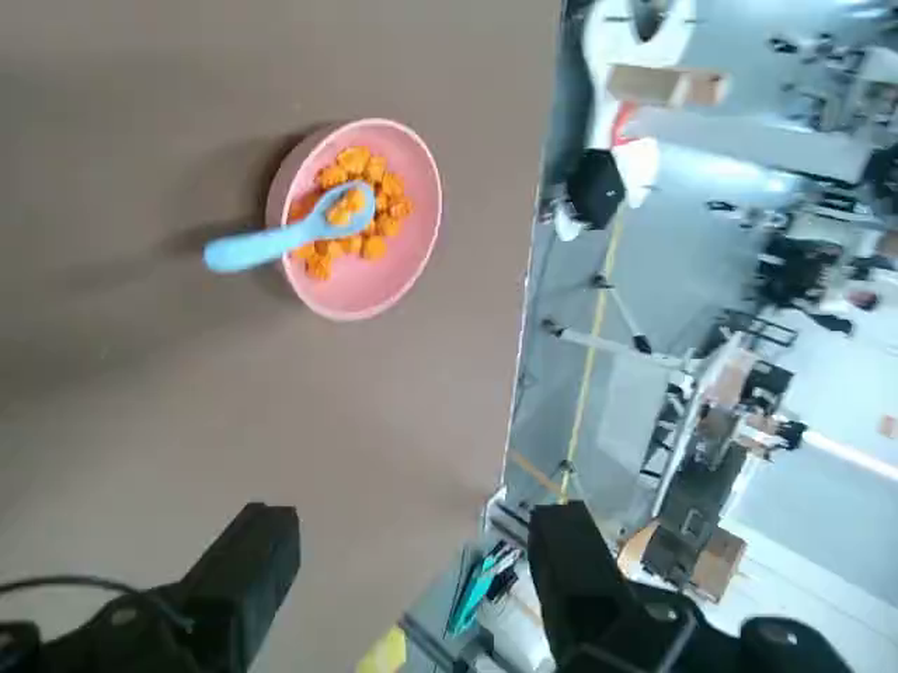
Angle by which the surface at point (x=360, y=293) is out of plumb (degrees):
21 deg
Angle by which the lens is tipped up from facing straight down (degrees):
57 deg
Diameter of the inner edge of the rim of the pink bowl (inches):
5.1 inches
